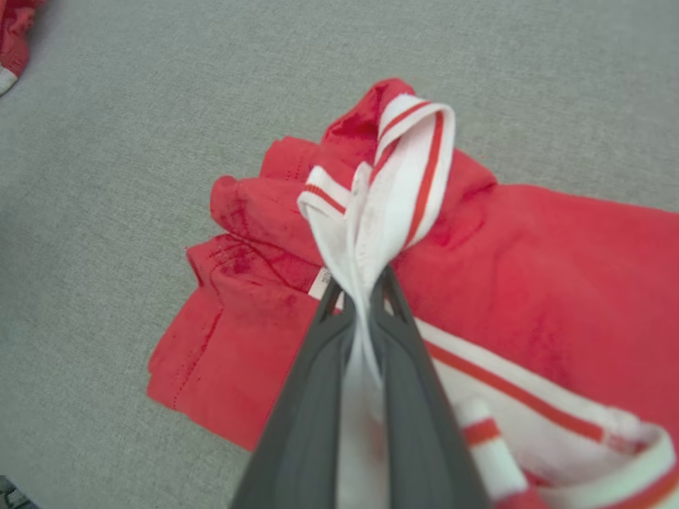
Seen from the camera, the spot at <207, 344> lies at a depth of 17.4cm.
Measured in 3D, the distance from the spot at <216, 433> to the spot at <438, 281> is 12.5cm.
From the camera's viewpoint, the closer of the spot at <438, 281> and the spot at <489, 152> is the spot at <438, 281>.
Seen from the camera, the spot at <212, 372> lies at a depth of 17.0cm.
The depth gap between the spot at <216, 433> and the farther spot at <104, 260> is 5.4cm.
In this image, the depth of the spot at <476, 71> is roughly 21.0cm.
